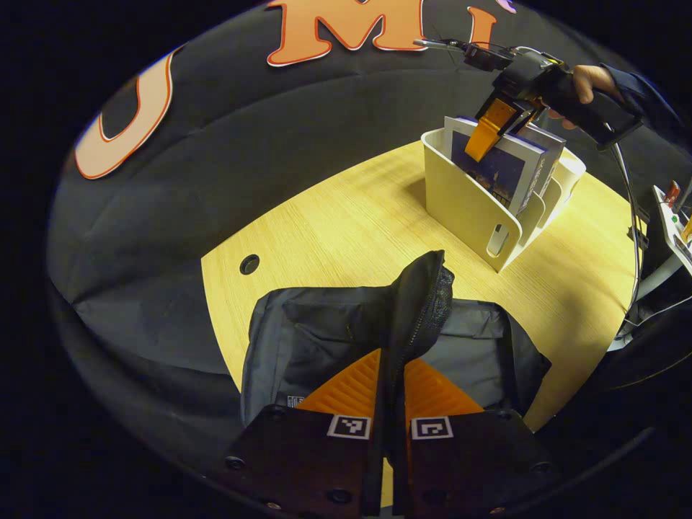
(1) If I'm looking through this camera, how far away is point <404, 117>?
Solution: I'd estimate 0.502 metres.
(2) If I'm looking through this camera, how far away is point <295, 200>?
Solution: I'd estimate 0.596 metres.
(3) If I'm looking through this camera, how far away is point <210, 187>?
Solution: I'd estimate 0.441 metres.
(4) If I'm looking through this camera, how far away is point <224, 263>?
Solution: I'd estimate 0.541 metres.
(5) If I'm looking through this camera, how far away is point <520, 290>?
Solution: I'd estimate 0.311 metres.
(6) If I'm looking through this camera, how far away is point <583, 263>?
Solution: I'd estimate 0.286 metres.
